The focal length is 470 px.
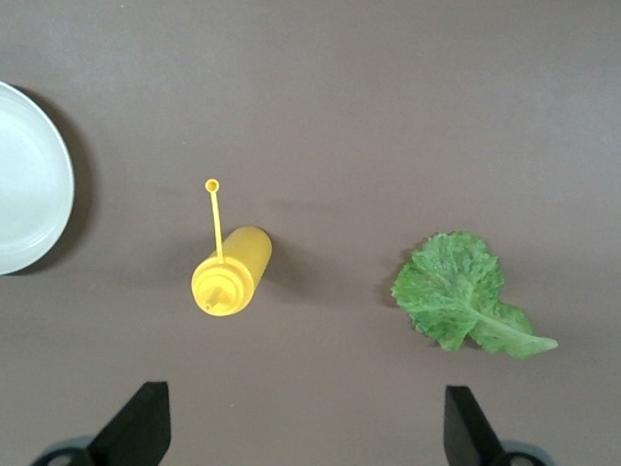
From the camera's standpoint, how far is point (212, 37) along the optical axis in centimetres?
46.1

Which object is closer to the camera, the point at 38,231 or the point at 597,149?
the point at 597,149

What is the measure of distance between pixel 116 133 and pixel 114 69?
62 millimetres

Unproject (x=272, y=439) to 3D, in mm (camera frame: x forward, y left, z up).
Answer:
(542, 42, -235)

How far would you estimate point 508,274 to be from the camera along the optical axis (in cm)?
48.6

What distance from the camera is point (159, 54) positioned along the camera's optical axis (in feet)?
1.536

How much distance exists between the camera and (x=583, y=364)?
19.67 inches

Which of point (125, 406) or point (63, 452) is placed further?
point (125, 406)

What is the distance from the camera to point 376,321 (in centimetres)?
50.6

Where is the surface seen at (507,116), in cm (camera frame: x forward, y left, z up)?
(45.6, -19.7, 11.7)

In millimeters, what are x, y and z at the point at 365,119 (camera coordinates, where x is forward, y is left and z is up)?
(466, -55, 113)

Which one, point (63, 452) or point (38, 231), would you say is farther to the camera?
point (38, 231)

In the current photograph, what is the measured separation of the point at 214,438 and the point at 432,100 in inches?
17.38

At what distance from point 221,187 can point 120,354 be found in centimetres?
22.0

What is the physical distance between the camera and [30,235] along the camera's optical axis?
0.509 m

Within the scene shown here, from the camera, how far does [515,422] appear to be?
20.41 inches

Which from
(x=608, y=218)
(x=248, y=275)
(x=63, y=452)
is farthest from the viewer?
(x=608, y=218)

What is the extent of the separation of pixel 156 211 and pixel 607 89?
0.474 m

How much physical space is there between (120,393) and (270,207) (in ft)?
0.898

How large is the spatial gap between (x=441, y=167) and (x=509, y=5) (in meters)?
0.168

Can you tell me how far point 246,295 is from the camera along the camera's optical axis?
1.173 feet

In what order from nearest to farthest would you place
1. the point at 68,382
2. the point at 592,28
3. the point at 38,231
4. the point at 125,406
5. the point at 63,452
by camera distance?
1. the point at 63,452
2. the point at 125,406
3. the point at 592,28
4. the point at 38,231
5. the point at 68,382

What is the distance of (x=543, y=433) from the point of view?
519mm
